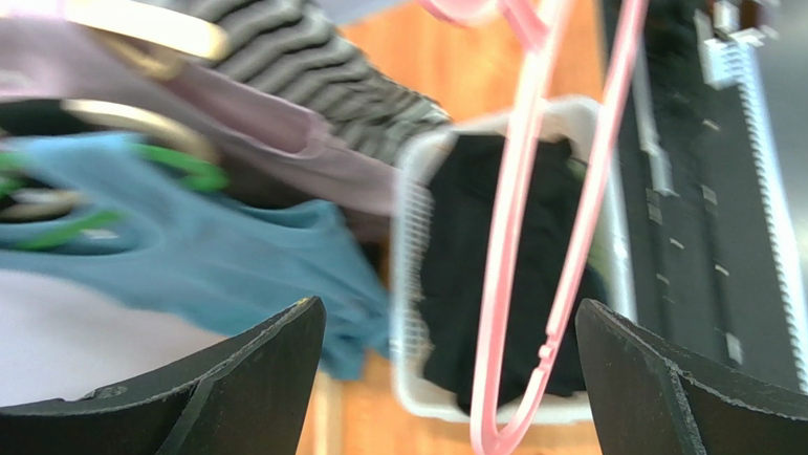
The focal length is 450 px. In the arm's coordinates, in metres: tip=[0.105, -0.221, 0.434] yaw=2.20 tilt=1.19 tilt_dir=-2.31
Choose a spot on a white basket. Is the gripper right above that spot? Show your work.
White basket: at (571, 112)
Where the gripper would land: (620, 361)
Gap right in the picture ≈ -0.018 m
Gap up in the picture ≈ 0.273 m
Picture right, in the arm's axes = (cos(yaw), sin(yaw)) = (cos(2.20), sin(2.20)) = (-0.589, 0.808)
Picture up, in the arm's axes = (-sin(yaw), cos(yaw)) = (-0.808, -0.589)
Move = gap right × picture right + gap up × picture up = -0.018 × (-0.589, 0.808) + 0.273 × (-0.808, -0.589) = (-0.210, -0.175) m
New position = tip + move = (0.105, -0.221) + (-0.210, -0.175) = (-0.105, -0.396) m
Distance to move = √((-0.210)² + (-0.175)²) = 0.273 m
Lined up (within 0.02 m)? 0.273 ≥ 0.02, so no
